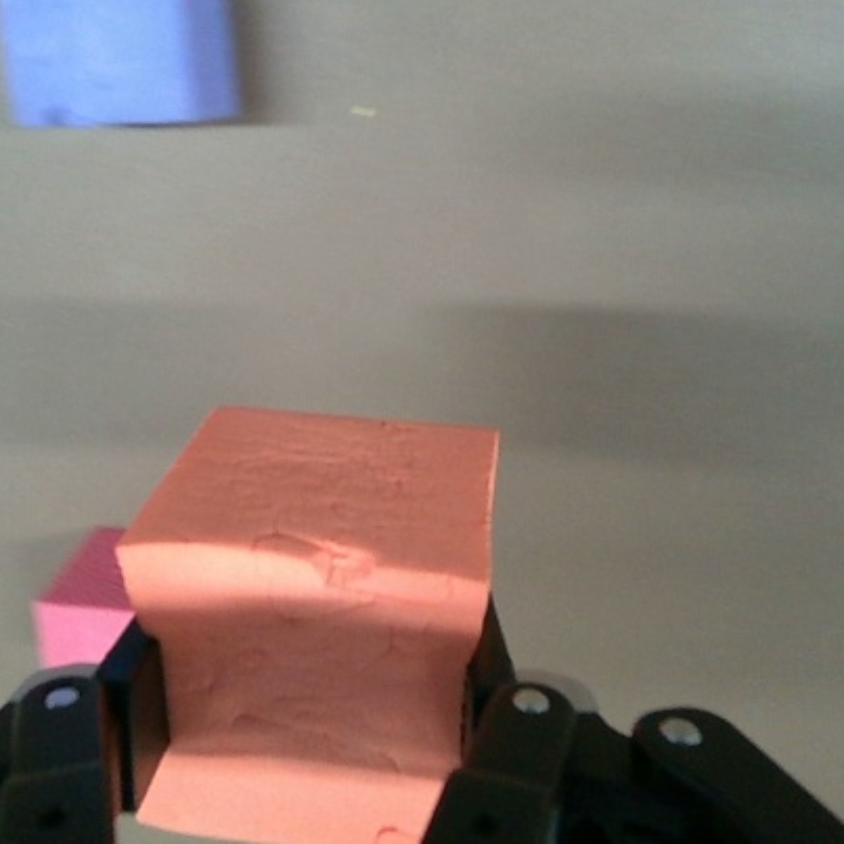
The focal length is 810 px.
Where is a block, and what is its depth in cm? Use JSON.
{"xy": [116, 17], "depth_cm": 25.5}
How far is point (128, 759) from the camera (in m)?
0.121
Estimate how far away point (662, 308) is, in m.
0.327
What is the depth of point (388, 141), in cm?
31.6
